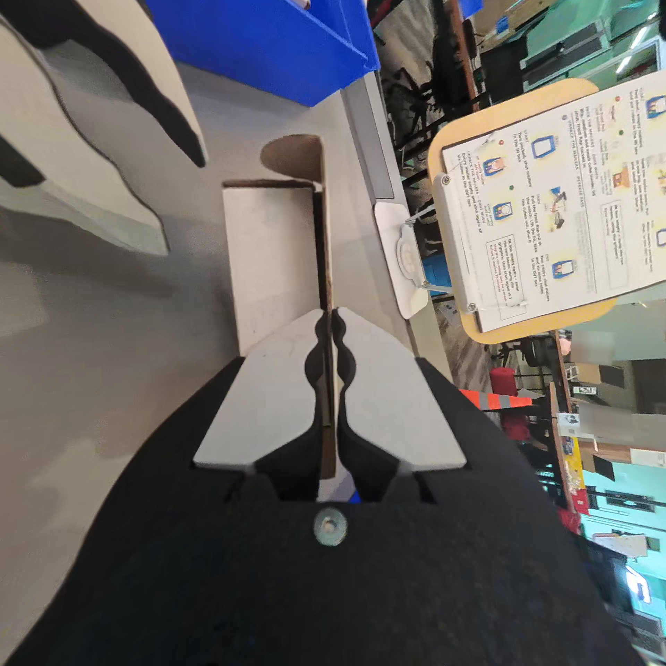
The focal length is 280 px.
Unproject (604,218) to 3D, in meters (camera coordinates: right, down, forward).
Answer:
(0.396, -0.168, 0.408)

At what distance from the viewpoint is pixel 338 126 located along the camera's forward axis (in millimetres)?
447

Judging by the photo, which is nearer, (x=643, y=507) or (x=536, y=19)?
(x=536, y=19)

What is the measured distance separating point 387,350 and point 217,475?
0.063 meters

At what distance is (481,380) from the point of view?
366.7cm

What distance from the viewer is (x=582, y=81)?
374mm

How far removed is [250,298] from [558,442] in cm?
288.8

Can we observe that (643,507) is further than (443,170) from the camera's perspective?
Yes

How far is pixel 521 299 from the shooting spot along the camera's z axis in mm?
443

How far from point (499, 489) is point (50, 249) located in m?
0.249

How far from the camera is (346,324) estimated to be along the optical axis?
11.2cm

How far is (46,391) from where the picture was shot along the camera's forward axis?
0.161 metres

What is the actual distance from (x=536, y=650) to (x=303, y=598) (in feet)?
0.104

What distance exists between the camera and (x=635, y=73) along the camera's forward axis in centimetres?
420.6

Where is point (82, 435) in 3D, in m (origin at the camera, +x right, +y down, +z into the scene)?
(-0.153, 0.063, 0.170)

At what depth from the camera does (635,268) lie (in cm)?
42.2

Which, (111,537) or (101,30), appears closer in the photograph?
(111,537)

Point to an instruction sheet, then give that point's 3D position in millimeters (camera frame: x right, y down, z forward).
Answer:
[551, 205], at (319, -186, 408)

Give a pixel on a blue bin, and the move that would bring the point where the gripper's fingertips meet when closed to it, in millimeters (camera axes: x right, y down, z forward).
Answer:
(259, 47), offset (-66, -251, 112)
